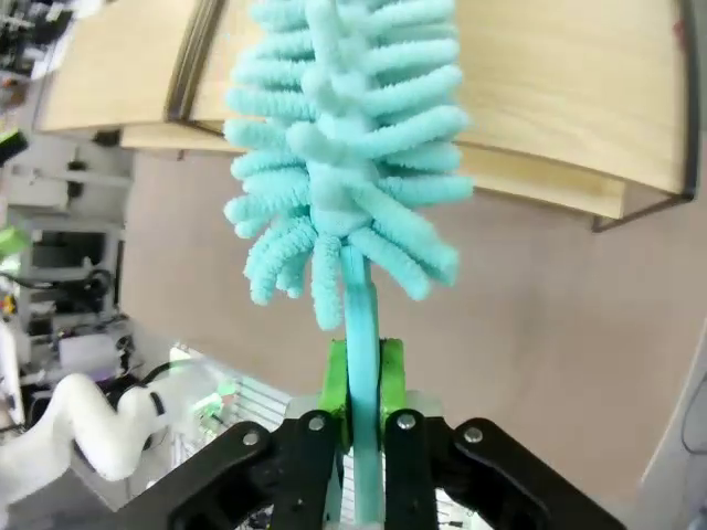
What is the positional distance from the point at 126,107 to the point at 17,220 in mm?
1944

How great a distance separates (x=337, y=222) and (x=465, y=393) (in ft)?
1.792

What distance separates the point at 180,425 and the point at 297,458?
96.2 cm

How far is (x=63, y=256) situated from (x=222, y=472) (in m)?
2.668

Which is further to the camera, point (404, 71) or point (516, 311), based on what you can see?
point (516, 311)

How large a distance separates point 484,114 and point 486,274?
1.184 feet

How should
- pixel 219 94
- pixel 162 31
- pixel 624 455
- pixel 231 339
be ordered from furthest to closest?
pixel 231 339 → pixel 624 455 → pixel 162 31 → pixel 219 94

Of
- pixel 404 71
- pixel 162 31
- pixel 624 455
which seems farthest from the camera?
pixel 624 455

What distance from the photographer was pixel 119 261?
2130mm

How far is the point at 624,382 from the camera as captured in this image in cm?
47.3

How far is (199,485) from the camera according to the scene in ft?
0.268

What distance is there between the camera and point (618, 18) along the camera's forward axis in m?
0.184

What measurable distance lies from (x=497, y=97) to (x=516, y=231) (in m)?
0.345

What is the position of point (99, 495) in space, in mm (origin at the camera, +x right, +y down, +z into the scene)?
(-2294, 2038, 2682)

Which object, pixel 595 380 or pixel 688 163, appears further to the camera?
pixel 595 380

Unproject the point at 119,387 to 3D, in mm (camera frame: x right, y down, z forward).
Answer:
(-1402, 699, 2049)

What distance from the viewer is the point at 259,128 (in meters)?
0.101

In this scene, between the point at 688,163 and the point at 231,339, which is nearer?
the point at 688,163

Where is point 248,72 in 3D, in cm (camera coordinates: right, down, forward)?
(-2.9, -5.6, 10.0)

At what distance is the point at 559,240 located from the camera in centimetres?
51.0

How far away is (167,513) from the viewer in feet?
0.237

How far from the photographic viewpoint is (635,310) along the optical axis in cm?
46.6

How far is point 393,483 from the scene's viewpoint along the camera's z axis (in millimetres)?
80
